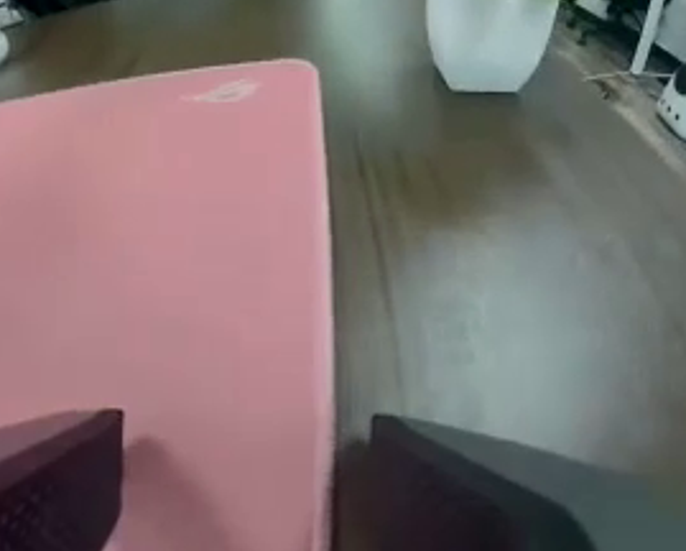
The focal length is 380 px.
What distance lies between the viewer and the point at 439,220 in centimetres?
17.1

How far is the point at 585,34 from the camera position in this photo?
236.5 centimetres

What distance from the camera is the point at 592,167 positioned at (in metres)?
0.199

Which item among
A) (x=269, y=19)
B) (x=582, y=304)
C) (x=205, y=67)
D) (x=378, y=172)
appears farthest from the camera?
(x=269, y=19)

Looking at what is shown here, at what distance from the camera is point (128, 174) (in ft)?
0.456

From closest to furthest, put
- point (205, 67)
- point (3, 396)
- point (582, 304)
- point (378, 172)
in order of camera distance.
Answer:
point (3, 396), point (582, 304), point (378, 172), point (205, 67)

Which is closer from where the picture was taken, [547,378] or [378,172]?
[547,378]

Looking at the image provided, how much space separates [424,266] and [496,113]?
0.139 m

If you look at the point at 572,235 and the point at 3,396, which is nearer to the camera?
the point at 3,396

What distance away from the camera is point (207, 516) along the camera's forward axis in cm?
11.0

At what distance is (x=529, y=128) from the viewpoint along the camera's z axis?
0.722 ft

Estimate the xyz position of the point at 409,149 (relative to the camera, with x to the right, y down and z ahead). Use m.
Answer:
(0.038, -0.067, 0.204)

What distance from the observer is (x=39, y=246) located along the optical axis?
0.390 feet

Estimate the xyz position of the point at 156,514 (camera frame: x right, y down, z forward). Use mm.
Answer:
(-56, 80, 106)

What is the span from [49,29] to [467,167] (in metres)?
0.639

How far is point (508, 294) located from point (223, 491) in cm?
12.3

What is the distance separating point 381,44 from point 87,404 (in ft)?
1.084

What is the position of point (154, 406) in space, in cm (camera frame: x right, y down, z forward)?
(-6.3, 4.7, 11.9)

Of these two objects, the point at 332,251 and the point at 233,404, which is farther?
the point at 332,251

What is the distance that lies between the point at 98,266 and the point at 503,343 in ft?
0.484

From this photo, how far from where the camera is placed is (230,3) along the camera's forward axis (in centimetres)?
39.3

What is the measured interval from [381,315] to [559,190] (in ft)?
0.393

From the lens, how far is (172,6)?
1.327ft
